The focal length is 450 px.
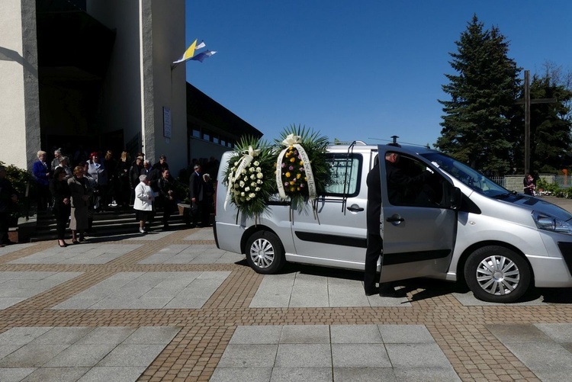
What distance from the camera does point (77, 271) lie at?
779 centimetres

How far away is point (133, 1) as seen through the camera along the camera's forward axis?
631 inches

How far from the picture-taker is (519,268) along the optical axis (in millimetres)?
5230

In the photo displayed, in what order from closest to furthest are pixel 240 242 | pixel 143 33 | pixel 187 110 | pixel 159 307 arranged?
pixel 159 307 < pixel 240 242 < pixel 143 33 < pixel 187 110

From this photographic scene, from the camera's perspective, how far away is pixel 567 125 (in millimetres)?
41781

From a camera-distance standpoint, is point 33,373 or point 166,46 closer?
point 33,373

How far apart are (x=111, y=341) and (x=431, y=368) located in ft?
9.83

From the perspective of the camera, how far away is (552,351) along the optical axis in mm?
3986

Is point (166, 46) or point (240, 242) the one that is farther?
point (166, 46)

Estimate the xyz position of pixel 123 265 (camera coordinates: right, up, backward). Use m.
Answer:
(-2.95, -1.36, -8.22)

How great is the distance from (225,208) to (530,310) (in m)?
4.48

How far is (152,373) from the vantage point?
147 inches

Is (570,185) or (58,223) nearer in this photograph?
(58,223)

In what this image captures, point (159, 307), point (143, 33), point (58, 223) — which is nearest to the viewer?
point (159, 307)

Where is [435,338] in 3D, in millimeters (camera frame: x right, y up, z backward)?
(1444, -1433, -4391)

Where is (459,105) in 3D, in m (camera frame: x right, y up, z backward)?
(14.86, 7.31, -38.81)

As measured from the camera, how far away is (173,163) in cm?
1752

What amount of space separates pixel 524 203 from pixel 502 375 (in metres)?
2.62

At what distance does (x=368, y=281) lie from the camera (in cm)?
576

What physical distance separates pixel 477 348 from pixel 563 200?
2587cm

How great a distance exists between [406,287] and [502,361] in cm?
243

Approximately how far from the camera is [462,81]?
38219mm

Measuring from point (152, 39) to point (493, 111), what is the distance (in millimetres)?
30150
